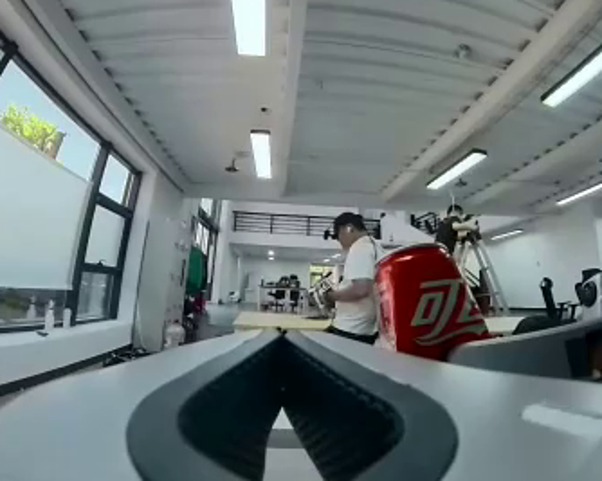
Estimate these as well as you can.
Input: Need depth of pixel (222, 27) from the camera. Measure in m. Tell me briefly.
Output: That's 1.6m.
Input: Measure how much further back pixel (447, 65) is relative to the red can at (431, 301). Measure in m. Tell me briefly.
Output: Pixel (447, 65) is 1.8m farther back.
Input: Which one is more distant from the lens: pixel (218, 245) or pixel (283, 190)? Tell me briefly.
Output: Probably pixel (218, 245).
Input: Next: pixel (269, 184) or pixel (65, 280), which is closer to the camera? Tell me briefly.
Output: Pixel (65, 280) is closer to the camera.
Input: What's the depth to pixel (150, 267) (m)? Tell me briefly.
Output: I'd say 3.4m.
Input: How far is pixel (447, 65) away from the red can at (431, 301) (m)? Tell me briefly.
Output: The distance is about 2.6m.
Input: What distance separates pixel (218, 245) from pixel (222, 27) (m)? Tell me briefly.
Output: Somewhere around 4.2m.
